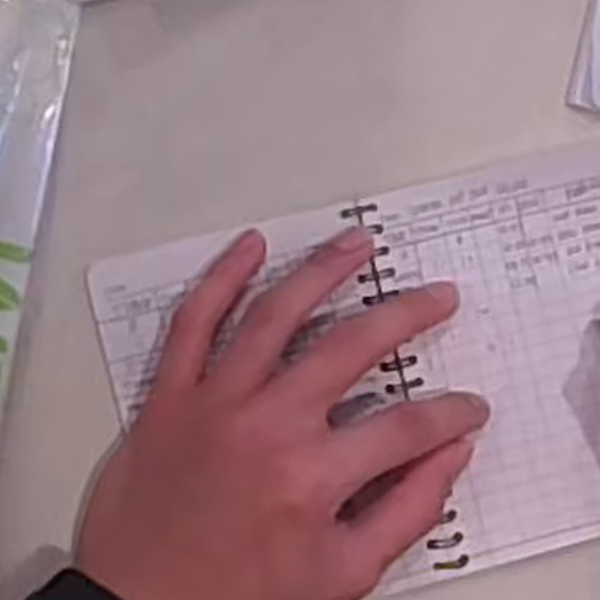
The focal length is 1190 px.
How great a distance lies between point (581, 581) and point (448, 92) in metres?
0.195

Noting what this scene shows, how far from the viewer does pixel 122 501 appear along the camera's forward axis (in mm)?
418

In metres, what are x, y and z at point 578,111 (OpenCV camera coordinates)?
(0.108, -0.073, 0.460)

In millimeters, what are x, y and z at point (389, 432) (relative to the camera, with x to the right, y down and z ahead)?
(30, 44, 397)

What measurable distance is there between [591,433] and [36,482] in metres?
0.209

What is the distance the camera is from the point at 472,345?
0.453 meters

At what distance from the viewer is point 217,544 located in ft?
1.277

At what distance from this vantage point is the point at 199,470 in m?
0.400

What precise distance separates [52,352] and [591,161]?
21.6 centimetres

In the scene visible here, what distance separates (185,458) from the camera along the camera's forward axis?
407mm

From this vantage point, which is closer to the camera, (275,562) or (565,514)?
(275,562)

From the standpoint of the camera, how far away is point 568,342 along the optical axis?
45.6 cm

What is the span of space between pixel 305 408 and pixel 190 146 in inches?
4.62

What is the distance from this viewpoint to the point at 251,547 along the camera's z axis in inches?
15.42

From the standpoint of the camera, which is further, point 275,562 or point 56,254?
point 56,254

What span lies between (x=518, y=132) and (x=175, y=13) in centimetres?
14.1

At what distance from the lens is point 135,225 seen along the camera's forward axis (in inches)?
17.89

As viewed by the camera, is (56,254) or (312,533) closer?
(312,533)

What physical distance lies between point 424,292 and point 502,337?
38 mm

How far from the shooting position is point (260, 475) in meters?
0.391

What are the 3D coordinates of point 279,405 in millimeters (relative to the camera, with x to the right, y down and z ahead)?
(-7, 36, 409)
